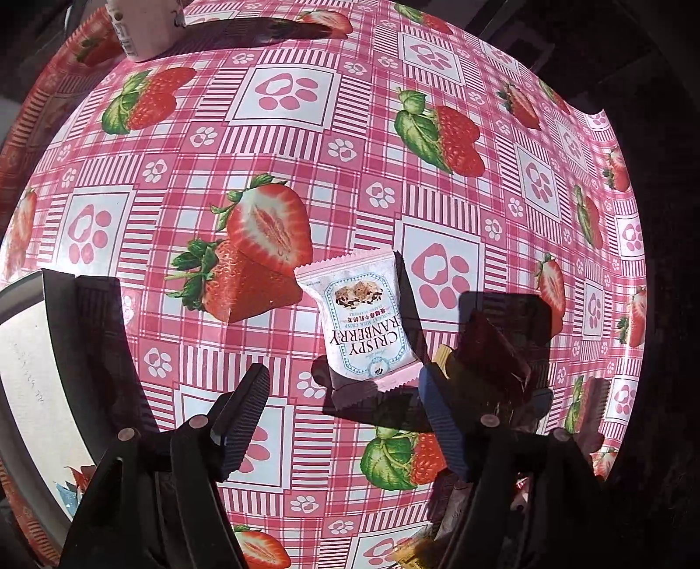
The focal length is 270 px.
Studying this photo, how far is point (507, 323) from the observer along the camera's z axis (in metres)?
0.171

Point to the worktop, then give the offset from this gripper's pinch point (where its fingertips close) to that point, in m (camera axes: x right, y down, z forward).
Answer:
(285,92), offset (-0.039, -0.173, 0.010)

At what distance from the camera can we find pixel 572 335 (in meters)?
0.195

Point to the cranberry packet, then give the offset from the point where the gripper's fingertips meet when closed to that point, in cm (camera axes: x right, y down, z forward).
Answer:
(365, 317), offset (1.1, -2.5, -0.1)

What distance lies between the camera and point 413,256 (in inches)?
6.16

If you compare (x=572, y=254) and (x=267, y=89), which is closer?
(x=267, y=89)

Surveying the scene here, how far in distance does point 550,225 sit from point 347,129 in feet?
0.658

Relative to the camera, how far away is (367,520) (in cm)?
14.3

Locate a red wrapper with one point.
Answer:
(81, 475)

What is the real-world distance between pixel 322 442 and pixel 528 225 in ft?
0.735

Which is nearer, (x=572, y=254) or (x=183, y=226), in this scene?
(x=183, y=226)

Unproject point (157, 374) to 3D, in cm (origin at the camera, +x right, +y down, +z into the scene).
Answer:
(-10.4, 4.4, 12.0)

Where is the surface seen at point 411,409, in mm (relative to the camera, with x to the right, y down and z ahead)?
(42, 70, 152)

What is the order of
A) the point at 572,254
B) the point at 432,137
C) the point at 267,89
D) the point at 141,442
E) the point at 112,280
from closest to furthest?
the point at 141,442
the point at 112,280
the point at 267,89
the point at 432,137
the point at 572,254

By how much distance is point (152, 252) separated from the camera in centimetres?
12.2

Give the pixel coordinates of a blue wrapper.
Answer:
(66, 493)

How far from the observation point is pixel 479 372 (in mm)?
163

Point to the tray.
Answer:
(26, 350)

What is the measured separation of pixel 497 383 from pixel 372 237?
0.449 ft

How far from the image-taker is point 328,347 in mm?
130

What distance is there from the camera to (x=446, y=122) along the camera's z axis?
169mm

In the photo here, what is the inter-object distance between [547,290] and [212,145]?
0.277 m
